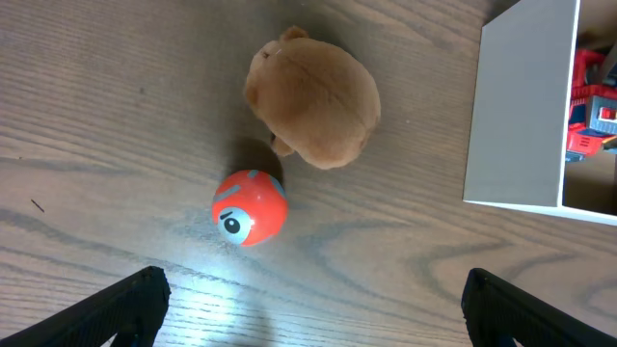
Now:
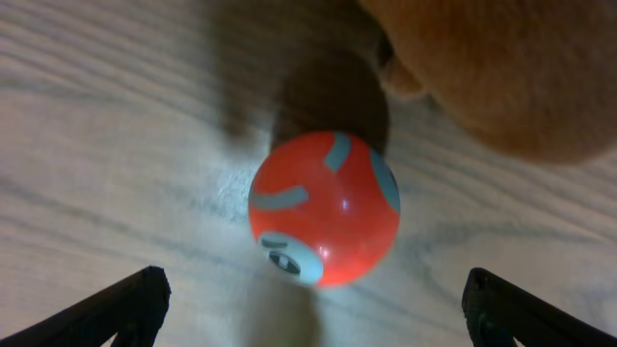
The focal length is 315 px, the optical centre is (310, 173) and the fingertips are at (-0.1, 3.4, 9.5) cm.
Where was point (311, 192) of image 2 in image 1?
[242, 187]
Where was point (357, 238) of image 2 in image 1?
[266, 212]
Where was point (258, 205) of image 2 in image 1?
[218, 200]
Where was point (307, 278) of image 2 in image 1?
[243, 232]
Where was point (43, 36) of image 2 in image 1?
[100, 143]
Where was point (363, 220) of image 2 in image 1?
[268, 203]
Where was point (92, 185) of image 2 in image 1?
[110, 225]
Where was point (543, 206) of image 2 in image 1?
[373, 208]
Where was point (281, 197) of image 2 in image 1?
[229, 191]
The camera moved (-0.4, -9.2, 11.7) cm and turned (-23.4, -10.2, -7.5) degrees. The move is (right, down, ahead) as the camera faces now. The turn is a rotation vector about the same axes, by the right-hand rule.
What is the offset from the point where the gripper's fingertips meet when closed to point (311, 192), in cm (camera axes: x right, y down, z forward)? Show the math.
Match in image 1: (242, 187)
Lens distortion: small
Without the rotation = (242, 187) rotated by (23.4, 10.2, 7.5) degrees = (304, 48)
Disparity in y = 48 - 192 = -144 px
Pixels from centre = 48 - 173 = -125 px
Depth = (focal length · move down - pixels from centre · move ahead) / disparity = (315 · (-9.2) - (-125) · 11.7) / (-144) = (-2898 - (-1462.5)) / (-144) = -1435.5 / (-144) = 10.0 cm
Right of the camera = (x - centre x) · depth / focal length = (311 - 310) · 10.0 / 315 = 0.0 cm
Down from the camera = (y - centre y) · depth / focal length = (192 - 173) · 10.0 / 315 = 0.6 cm
Offset = (right, down, depth) - fingertips = (0.0, 0.6, 10.0) - (-0.1, 3.4, 9.5) = (0.1, -2.8, 0.5) cm
Would the fingertips close on that exact spot? no
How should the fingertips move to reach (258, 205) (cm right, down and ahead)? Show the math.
Match in image 1: (218, 200)
Lens distortion: small
Without the rotation = (218, 200) rotated by (23.4, 10.2, 7.5) degrees = (279, 60)
Disparity in y = 60 - 205 = -145 px
Pixels from centre = 60 - 173 = -113 px
Depth = (focal length · move down - pixels from centre · move ahead) / disparity = (315 · (-9.2) - (-113) · 11.7) / (-145) = (-2898 - (-1322.1)) / (-145) = -1575.9 / (-145) = 10.9 cm
Right of the camera = (x - centre x) · depth / focal length = (258 - 310) · 10.9 / 315 = -1.8 cm
Down from the camera = (y - centre y) · depth / focal length = (205 - 173) · 10.9 / 315 = 1.1 cm
Offset = (right, down, depth) - fingertips = (-1.8, 1.1, 10.9) - (-0.1, 3.4, 9.5) = (-1.7, -2.3, 1.4) cm
Would the fingertips close on that exact spot? no
